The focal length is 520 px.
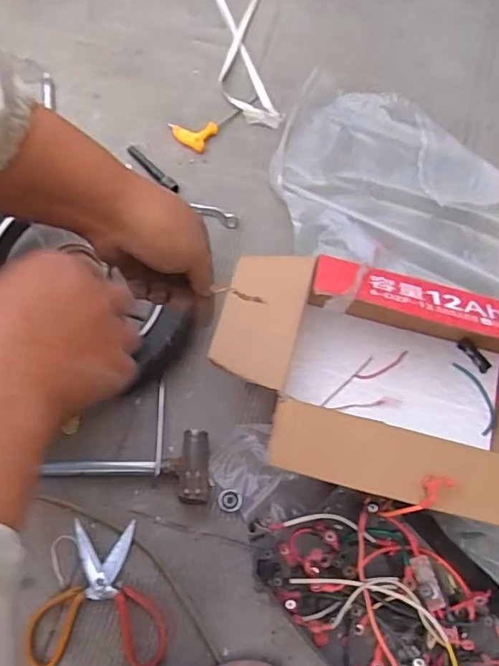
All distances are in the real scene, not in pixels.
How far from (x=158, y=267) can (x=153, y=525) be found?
1.385ft

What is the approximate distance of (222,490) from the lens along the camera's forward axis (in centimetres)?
69.9

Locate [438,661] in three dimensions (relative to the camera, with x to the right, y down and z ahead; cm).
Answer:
(23.6, 40.8, 59.4)

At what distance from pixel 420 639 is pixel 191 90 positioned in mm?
1024

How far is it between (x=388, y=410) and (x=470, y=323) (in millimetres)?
172

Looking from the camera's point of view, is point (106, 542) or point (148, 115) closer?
point (106, 542)

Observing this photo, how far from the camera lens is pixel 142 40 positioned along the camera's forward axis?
1.164 metres

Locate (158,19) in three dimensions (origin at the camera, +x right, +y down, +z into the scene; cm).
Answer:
(-18.6, -60.7, 117.6)

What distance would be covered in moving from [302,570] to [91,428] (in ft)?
1.184

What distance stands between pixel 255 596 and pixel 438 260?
1.932ft

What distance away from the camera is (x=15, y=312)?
24.4cm

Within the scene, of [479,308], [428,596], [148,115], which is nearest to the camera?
[428,596]

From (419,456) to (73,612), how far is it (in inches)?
18.58

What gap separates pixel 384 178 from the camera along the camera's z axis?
991 millimetres

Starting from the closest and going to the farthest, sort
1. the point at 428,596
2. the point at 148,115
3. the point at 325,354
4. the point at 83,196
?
the point at 83,196 < the point at 428,596 < the point at 325,354 < the point at 148,115

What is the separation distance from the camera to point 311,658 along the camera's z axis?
23.90 inches

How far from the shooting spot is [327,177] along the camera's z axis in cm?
99.2

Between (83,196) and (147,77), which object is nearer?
(83,196)

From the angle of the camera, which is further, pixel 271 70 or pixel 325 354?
pixel 271 70

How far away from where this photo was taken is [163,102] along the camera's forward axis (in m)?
1.100

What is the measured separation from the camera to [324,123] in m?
1.052

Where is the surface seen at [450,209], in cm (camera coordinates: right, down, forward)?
(34.3, -20.1, 96.4)

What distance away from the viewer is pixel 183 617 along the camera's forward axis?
61.8 cm
